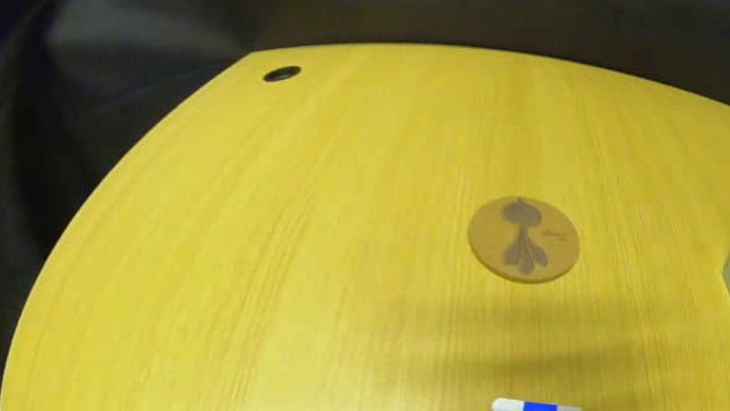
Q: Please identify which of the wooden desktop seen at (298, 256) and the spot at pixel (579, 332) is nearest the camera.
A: The spot at pixel (579, 332)
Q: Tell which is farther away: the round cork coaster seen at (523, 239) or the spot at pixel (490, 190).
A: The spot at pixel (490, 190)
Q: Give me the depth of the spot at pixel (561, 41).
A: Approx. 507 mm
